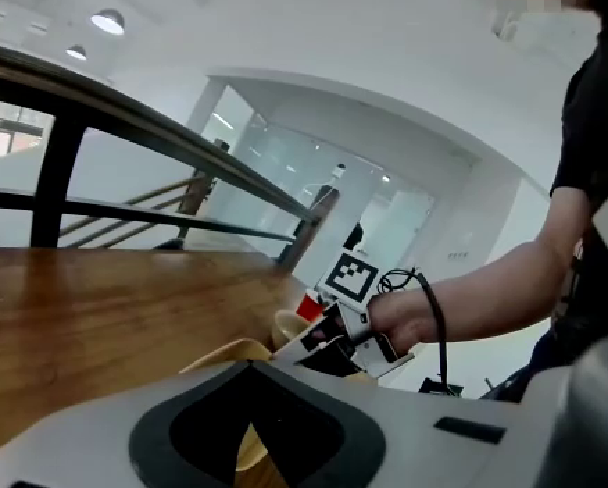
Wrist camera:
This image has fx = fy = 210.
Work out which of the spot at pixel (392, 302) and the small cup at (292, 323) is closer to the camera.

The spot at pixel (392, 302)

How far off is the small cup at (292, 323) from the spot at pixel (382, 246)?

About 3.24 m

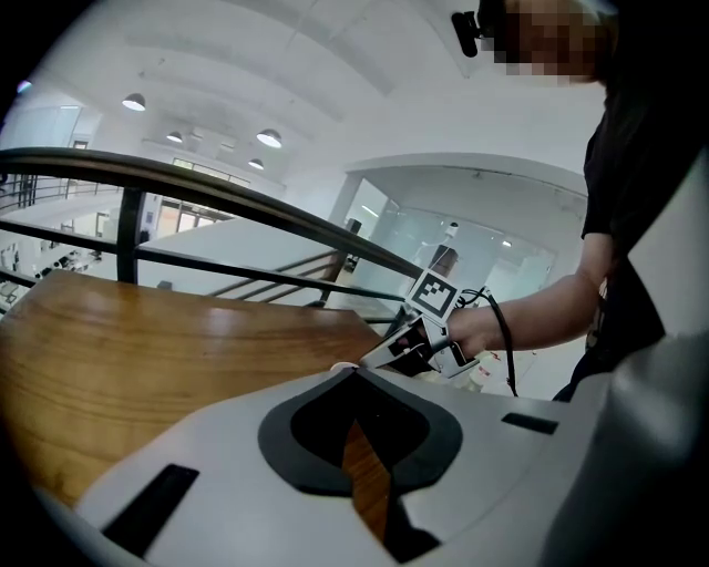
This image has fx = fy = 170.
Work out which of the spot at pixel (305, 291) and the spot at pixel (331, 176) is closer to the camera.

The spot at pixel (305, 291)

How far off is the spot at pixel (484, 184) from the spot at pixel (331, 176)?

About 2.89 m

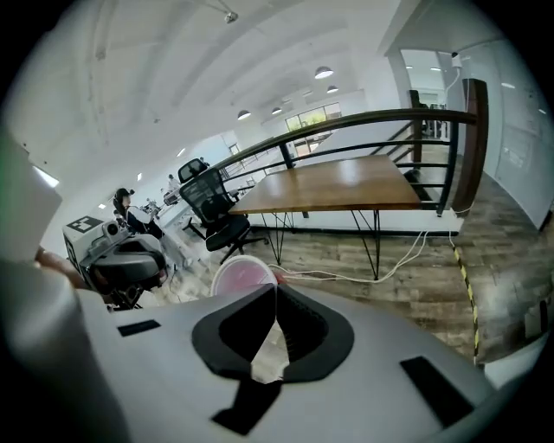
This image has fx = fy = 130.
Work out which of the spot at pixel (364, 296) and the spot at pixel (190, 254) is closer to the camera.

The spot at pixel (364, 296)

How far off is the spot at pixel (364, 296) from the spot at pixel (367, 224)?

About 0.65 m

